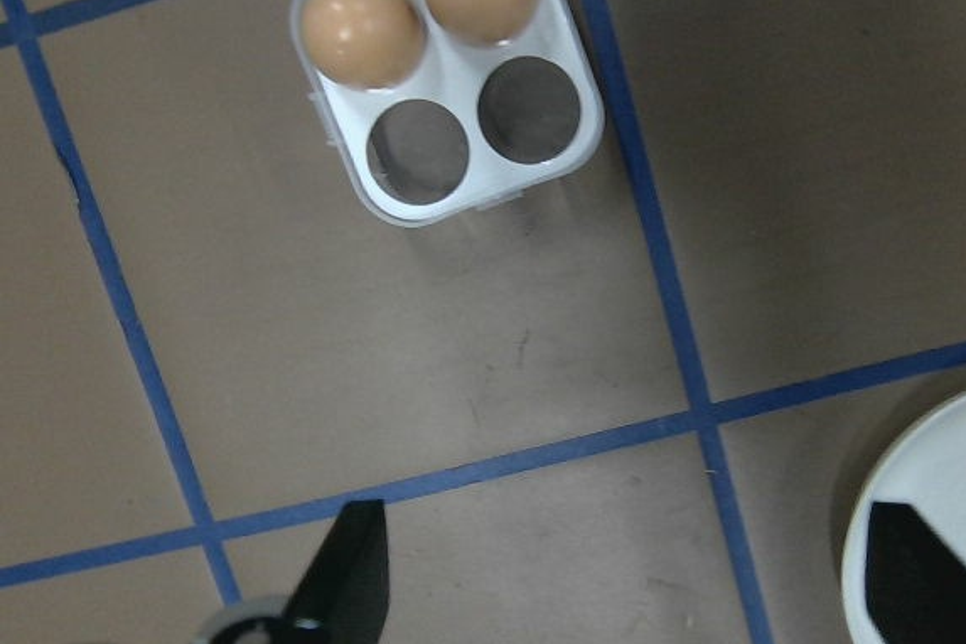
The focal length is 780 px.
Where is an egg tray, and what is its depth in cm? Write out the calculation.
Position in the image: (508, 113)
Opposite edges: (322, 118), (570, 19)
Size in the image = sqrt((570 - 322)^2 + (118 - 19)^2) = 267 px
Real size: about 10.0 cm
Depth = focal length * real size / size in the image = 780 * 10.0 / 267 = 29.2 cm
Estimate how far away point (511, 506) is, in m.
0.353
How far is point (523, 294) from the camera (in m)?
0.337
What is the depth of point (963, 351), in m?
0.332
